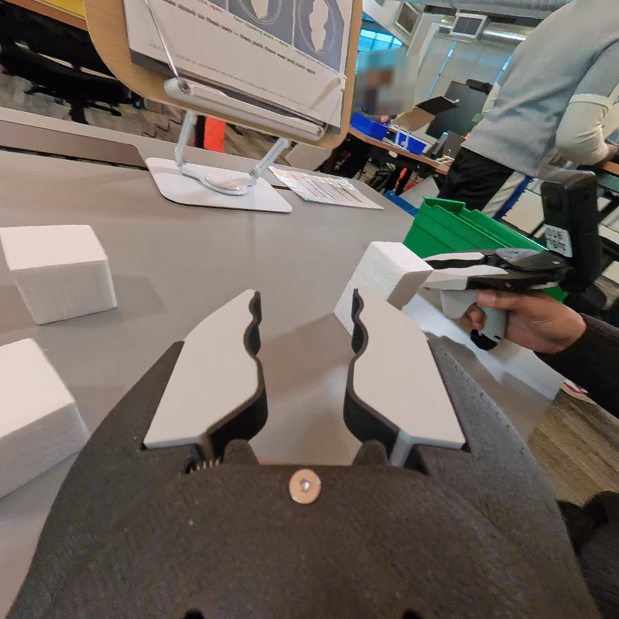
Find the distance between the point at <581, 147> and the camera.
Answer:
About 96.4 centimetres.
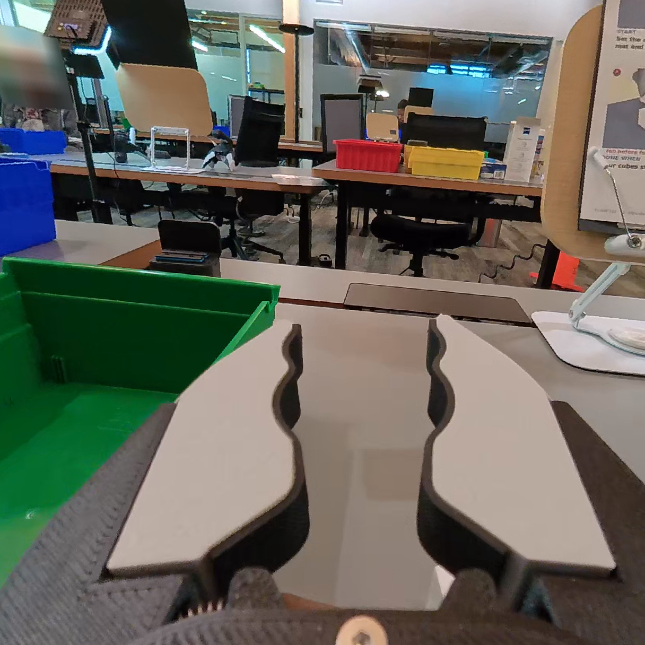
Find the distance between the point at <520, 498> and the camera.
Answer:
About 6.6 centimetres.
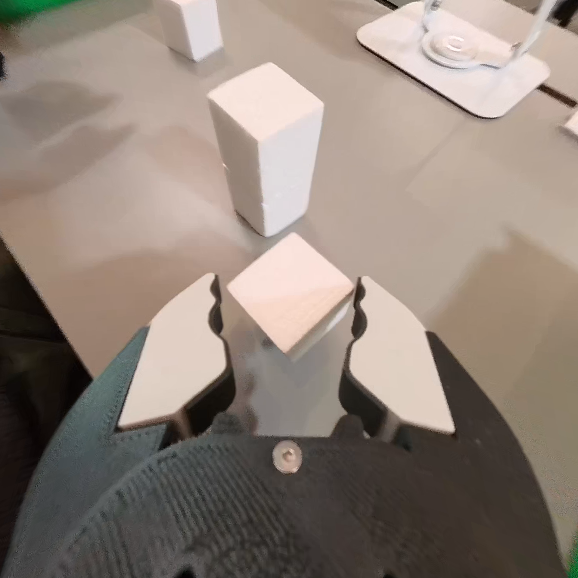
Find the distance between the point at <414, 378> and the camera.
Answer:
About 7.2 centimetres.
